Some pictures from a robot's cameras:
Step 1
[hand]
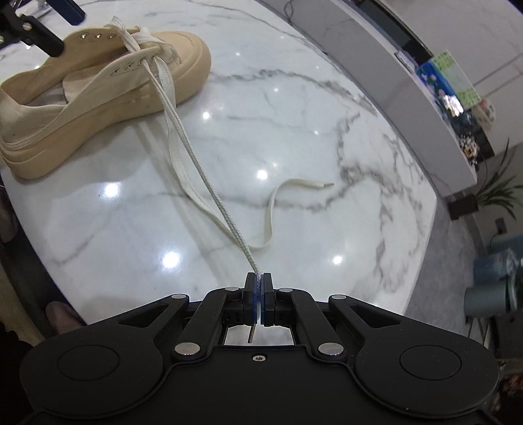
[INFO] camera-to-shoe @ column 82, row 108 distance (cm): 14.0
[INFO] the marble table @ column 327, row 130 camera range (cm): 33.7
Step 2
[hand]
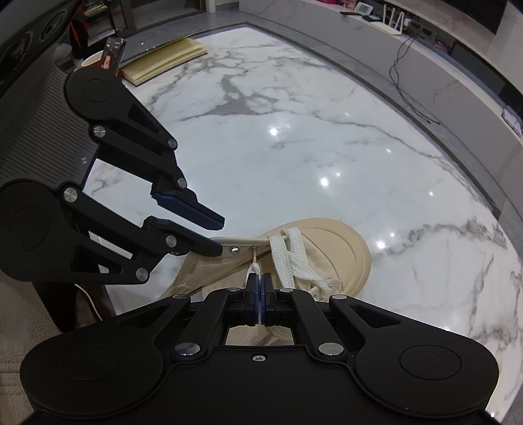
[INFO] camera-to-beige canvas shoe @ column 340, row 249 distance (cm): 21.2
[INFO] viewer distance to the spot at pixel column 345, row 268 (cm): 20.3
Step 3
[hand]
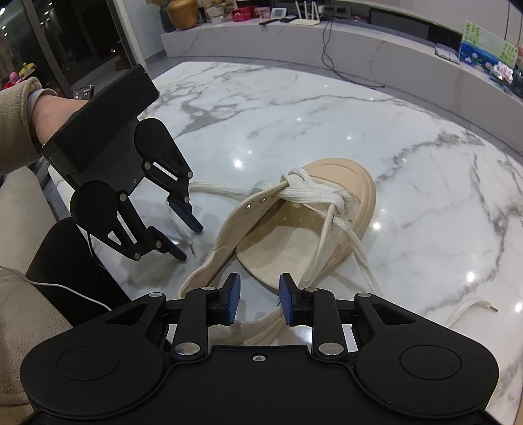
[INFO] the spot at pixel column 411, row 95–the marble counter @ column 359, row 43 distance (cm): 44.3
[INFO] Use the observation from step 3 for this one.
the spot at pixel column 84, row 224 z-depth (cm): 15.9
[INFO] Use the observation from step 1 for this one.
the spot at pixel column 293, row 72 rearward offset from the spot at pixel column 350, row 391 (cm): 31.3
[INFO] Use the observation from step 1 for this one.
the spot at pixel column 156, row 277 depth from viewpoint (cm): 19.4
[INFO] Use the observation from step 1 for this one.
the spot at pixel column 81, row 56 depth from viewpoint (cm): 14.6
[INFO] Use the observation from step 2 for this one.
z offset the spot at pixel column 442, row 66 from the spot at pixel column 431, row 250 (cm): 58.2
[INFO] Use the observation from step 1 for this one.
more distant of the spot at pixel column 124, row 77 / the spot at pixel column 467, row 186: spot at pixel column 467, row 186
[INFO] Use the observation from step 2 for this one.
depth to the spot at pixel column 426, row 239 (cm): 28.3
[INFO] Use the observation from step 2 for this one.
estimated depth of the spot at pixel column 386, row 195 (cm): 31.4
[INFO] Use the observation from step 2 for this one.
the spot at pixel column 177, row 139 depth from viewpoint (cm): 35.8
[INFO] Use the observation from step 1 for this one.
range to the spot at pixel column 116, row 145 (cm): 20.6
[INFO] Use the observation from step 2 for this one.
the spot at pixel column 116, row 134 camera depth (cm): 11.1
